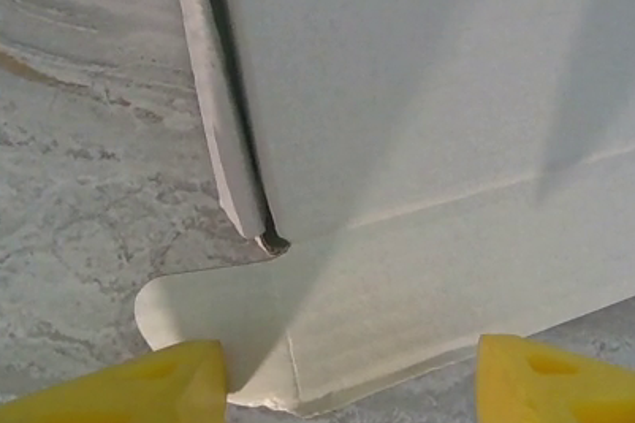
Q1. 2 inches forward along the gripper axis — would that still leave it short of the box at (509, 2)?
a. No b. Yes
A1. b. Yes

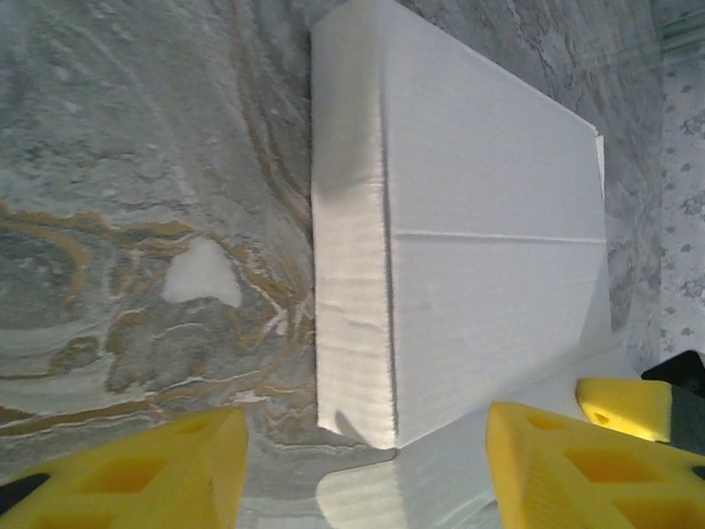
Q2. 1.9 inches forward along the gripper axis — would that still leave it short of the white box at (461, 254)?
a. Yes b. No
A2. a. Yes

